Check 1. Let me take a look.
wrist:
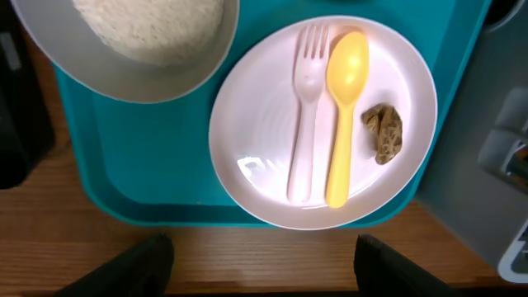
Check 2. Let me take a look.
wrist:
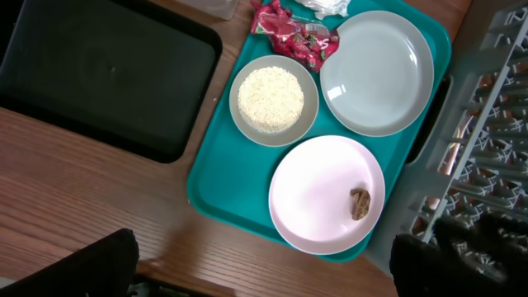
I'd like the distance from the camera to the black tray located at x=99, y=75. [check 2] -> About 14.3 inches.
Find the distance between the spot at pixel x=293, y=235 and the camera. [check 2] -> About 16.5 inches.
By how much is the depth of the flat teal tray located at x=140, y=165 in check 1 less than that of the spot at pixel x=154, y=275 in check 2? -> 6.4 inches.
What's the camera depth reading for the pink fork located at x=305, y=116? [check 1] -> About 8.9 inches.
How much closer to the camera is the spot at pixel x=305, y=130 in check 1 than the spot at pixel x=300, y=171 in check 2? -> 7.2 inches.
